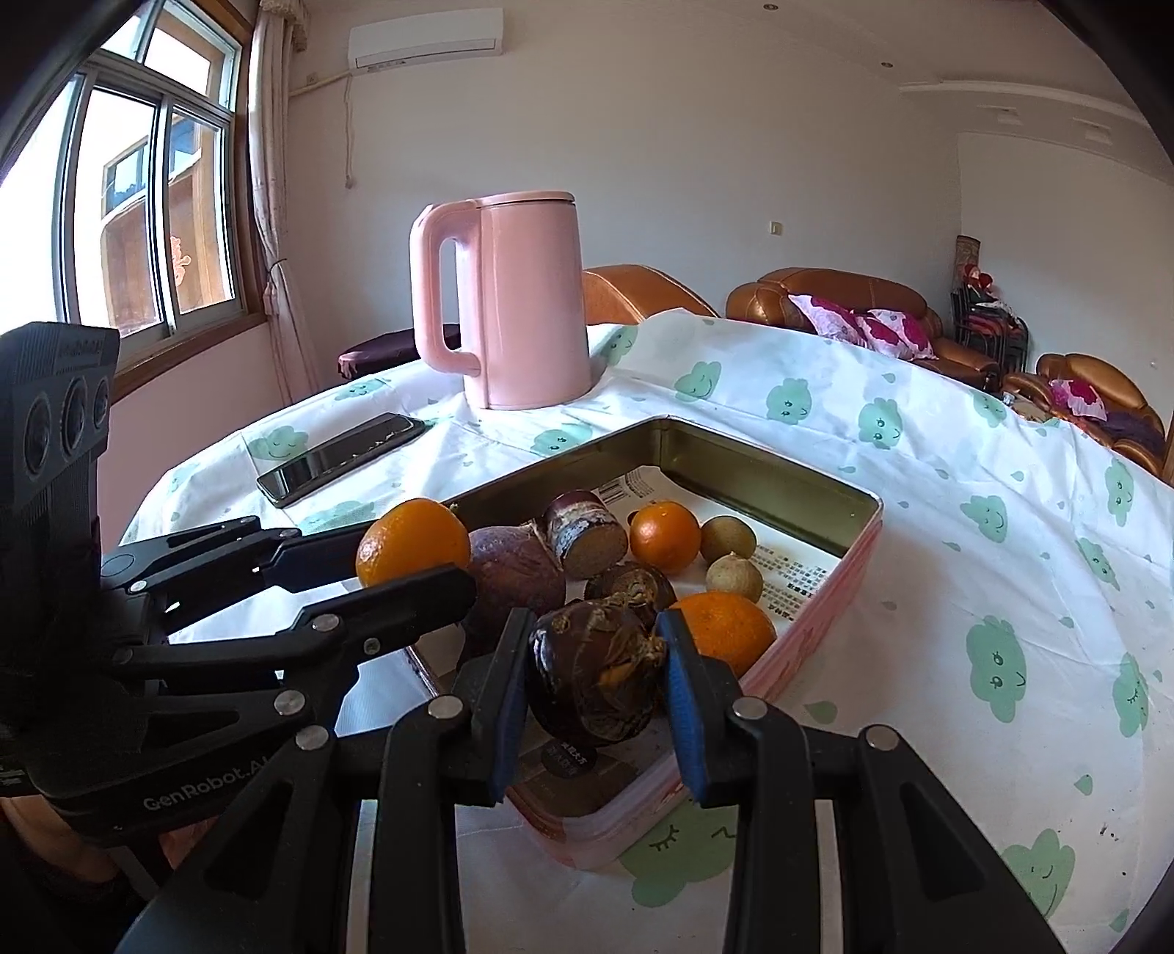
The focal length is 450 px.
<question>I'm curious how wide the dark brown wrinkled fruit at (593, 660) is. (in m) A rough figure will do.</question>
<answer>0.03</answer>
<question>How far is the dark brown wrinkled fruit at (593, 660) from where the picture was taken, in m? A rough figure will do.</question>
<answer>0.10</answer>
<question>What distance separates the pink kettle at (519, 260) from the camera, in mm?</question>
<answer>366</answer>
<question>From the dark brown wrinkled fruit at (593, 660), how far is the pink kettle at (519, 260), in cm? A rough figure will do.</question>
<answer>38</answer>
